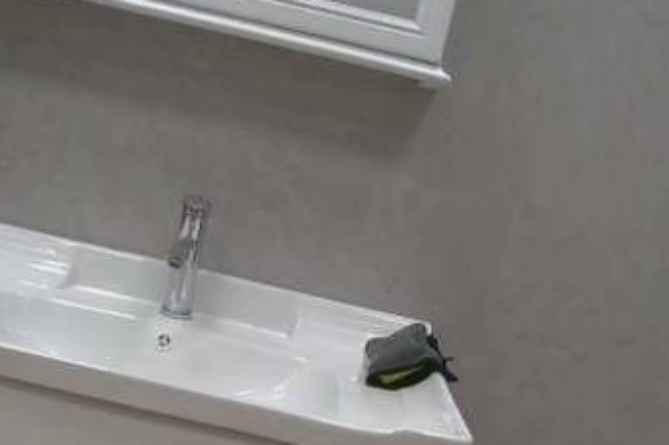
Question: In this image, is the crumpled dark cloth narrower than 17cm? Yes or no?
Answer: Yes.

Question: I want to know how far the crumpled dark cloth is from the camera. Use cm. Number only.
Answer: 110.4

